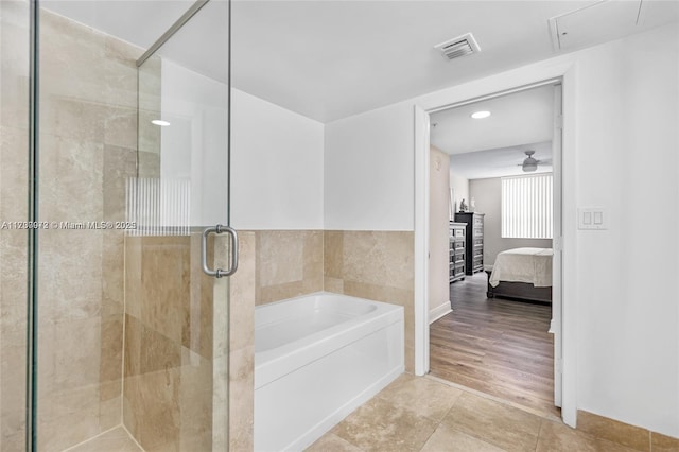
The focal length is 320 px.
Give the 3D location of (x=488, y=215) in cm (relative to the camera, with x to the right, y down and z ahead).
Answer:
(373, -25, 801)

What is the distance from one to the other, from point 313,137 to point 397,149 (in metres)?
0.90

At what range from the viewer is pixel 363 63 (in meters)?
2.05

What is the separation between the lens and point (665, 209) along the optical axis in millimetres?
1636

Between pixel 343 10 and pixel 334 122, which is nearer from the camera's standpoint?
pixel 343 10

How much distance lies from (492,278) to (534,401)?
311 centimetres

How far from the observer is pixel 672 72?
5.32 ft

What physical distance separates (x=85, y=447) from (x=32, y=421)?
74 centimetres

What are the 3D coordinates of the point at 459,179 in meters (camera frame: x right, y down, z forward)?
(2.96, -1.14, 7.88)

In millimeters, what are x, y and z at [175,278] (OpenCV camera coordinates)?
(-708, 227, 1382)

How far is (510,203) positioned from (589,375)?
6.48 m

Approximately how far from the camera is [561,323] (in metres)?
1.96

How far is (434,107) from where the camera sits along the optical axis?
249 cm

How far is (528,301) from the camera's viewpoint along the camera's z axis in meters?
4.77

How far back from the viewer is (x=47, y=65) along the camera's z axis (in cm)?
146

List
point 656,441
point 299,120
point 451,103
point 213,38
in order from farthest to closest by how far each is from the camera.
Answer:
point 299,120 > point 451,103 > point 656,441 > point 213,38

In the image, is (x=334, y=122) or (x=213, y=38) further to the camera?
(x=334, y=122)

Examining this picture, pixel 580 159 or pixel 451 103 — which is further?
pixel 451 103

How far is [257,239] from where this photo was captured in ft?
8.61

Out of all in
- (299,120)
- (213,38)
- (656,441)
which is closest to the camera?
(213,38)

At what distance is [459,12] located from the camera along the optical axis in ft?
5.09

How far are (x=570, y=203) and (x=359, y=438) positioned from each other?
5.94ft

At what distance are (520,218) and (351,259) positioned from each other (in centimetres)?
614
